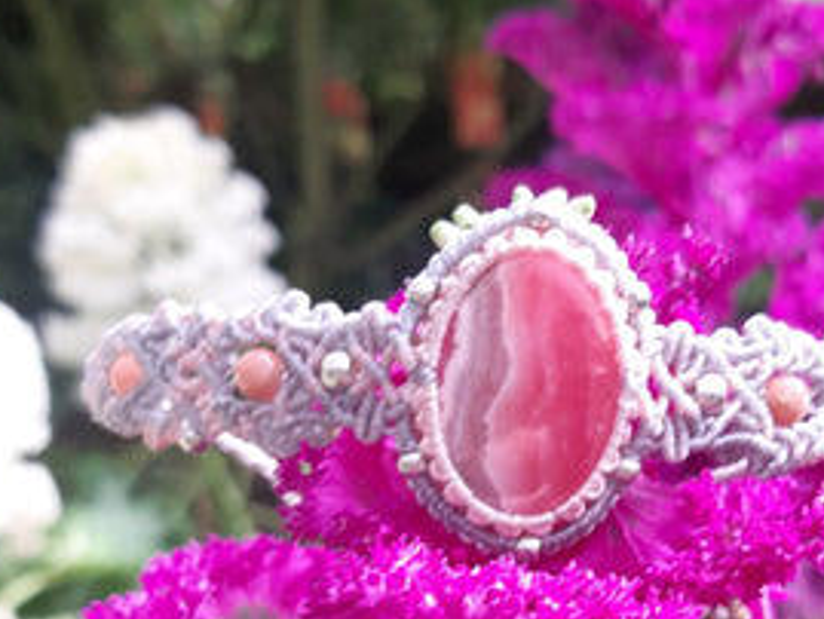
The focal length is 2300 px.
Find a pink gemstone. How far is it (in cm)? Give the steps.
Pixel: (528, 384)
Edges: (519, 516), (540, 249)
Span in the image = √((540 − 519)² + (516 − 249)²) = 268 px
Physical span ≈ 2.2 cm
Depth = focal length × physical span ÷ span in the image = 2300 × 2.2 ÷ 268 = 18.9 cm
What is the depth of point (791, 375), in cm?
19.2
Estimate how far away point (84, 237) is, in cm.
49.4
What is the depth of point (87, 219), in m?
0.498
